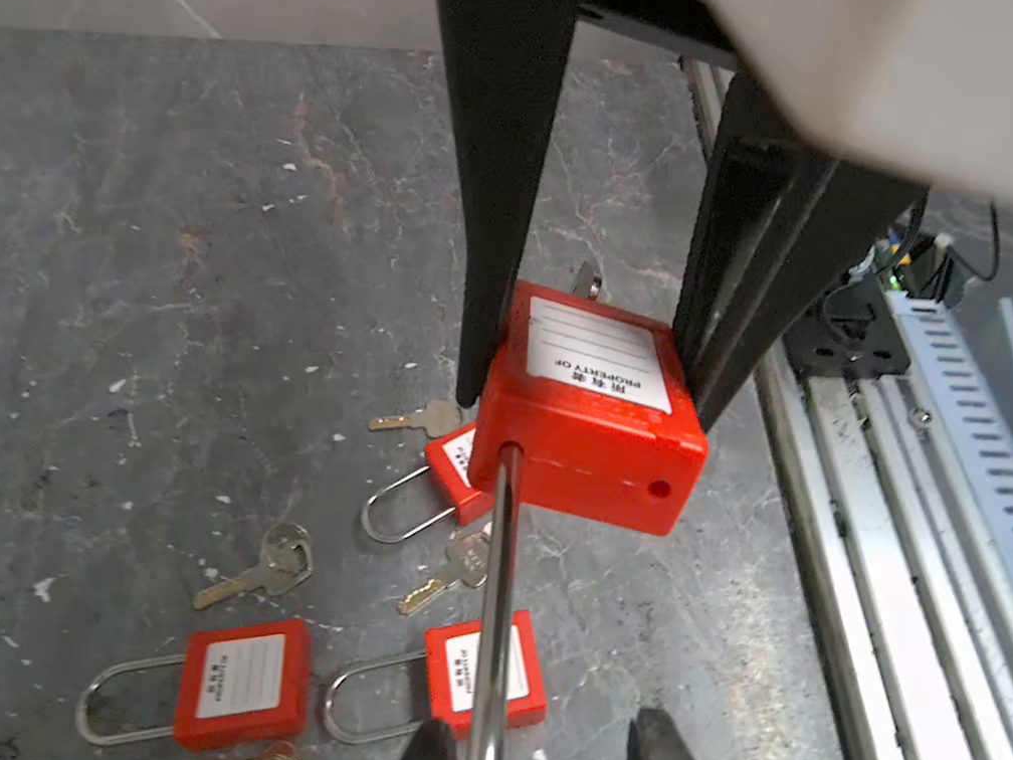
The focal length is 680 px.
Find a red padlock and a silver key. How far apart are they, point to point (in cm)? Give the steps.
Red padlock: at (587, 395), depth ≈ 11.7 cm
Silver key: at (466, 554), depth ≈ 32.4 cm
Offset across the image ≈ 8.7 cm
Depth offset = 32.4 - 11.7 = 20.7 cm
Total distance = sqrt(offset across the image^2 + depth offset^2) = sqrt(8.7^2 + 20.7^2) = 22.5 cm
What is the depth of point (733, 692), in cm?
29.2
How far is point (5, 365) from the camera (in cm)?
38.3
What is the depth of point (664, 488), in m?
0.119
